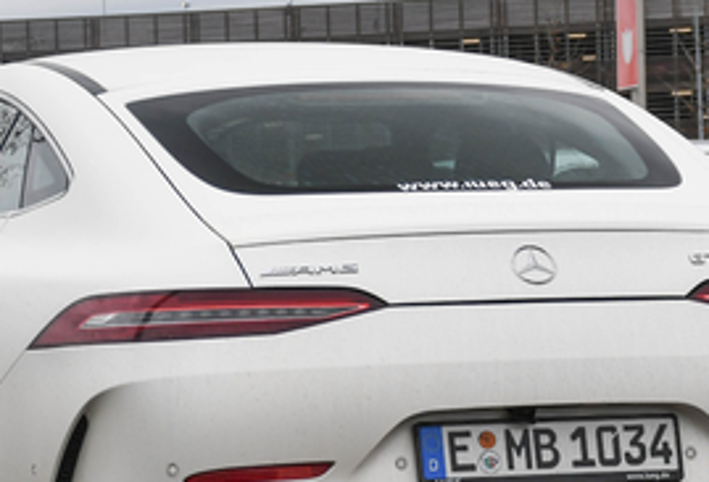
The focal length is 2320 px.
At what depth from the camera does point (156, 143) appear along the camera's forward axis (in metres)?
4.93

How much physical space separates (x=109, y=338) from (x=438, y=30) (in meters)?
75.9

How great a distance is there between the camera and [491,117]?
17.2 ft

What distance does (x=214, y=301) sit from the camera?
4461mm

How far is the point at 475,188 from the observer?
4.87 meters

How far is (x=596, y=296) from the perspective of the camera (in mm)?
4625

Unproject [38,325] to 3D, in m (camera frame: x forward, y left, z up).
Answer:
(4.62, 0.63, -0.17)

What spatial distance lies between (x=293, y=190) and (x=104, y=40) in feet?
242

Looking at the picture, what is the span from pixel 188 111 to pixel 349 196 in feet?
1.71

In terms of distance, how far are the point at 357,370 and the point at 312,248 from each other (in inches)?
10.6

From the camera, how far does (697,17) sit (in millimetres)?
69414

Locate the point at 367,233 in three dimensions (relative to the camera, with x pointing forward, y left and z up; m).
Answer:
(4.58, -0.03, 0.02)

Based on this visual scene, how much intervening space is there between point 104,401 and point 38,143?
1016 mm

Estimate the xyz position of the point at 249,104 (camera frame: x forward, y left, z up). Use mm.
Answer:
(5122, 233, 302)

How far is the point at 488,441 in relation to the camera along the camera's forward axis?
4.53 m

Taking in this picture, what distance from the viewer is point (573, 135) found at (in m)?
5.24

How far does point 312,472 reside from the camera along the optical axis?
4.42 meters

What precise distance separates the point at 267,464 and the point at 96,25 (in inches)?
2982

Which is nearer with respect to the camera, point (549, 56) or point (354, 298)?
point (354, 298)

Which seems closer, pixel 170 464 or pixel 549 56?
pixel 170 464
